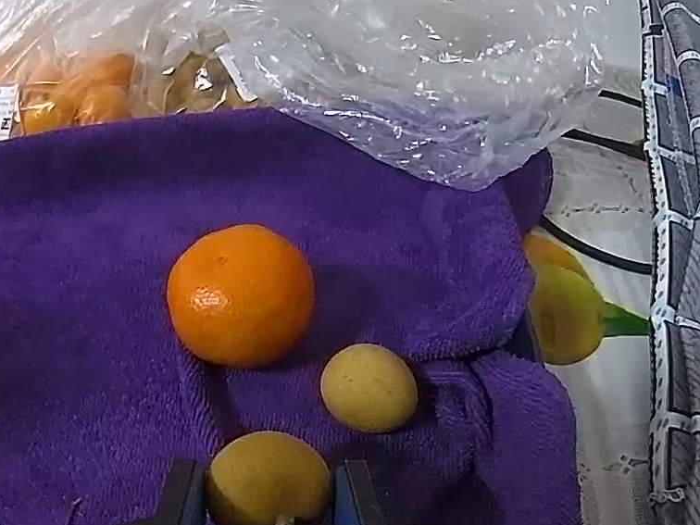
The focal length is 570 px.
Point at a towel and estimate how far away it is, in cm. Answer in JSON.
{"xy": [13, 406], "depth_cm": 17.4}
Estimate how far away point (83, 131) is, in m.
0.237
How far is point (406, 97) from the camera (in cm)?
20.2
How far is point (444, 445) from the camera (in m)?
0.143
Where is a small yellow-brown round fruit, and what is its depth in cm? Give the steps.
Location: (368, 389)
Edges: (320, 388), (417, 388)
Size in the image = 417 - 320 = 97 px
Real size: about 2.5 cm
Depth = focal length * real size / size in the image = 570 * 2.5 / 97 = 14.7 cm
